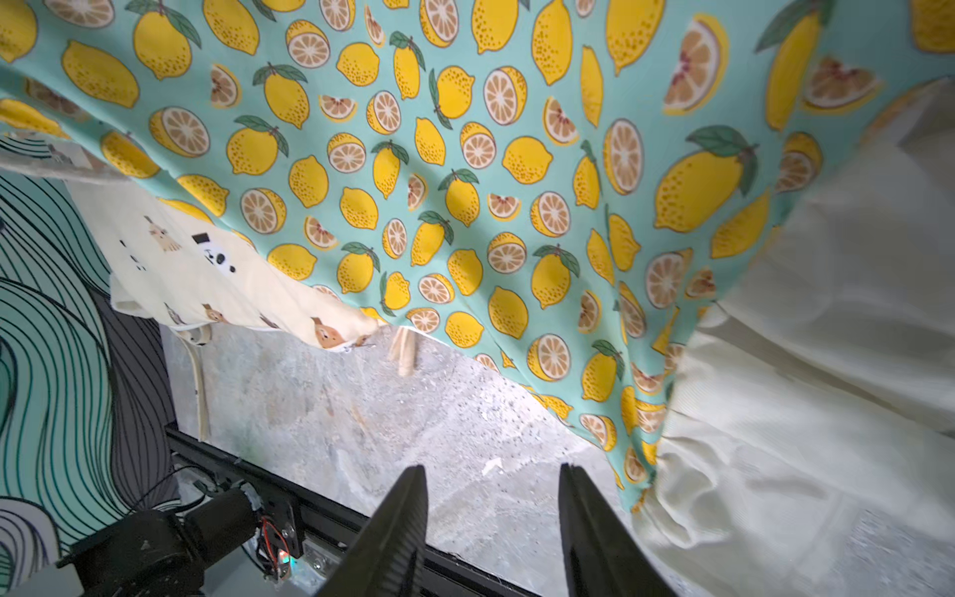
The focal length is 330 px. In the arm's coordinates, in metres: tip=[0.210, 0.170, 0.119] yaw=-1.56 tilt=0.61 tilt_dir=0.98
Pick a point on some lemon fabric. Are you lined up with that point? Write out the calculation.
Lemon fabric: at (528, 172)
Where the gripper would land if it went straight down: (563, 387)
Error right in the picture ≈ -0.021 m
Error up in the picture ≈ 0.097 m
Picture right, in the arm's axes = (cos(yaw), sin(yaw)) = (cos(-1.56), sin(-1.56)) = (0.011, -1.000)
Picture up, in the arm's axes = (-sin(yaw), cos(yaw)) = (1.000, 0.011)
Move = error right × picture right + error up × picture up = -0.021 × (0.011, -1.000) + 0.097 × (1.000, 0.011) = (0.097, 0.022) m
Target = tip + move = (0.210, 0.170) + (0.097, 0.022) = (0.307, 0.192) m
Length of the move = √(0.097² + 0.022²) = 0.099 m
Lined up (within 0.02 m)? 0.099 ≥ 0.02, so no
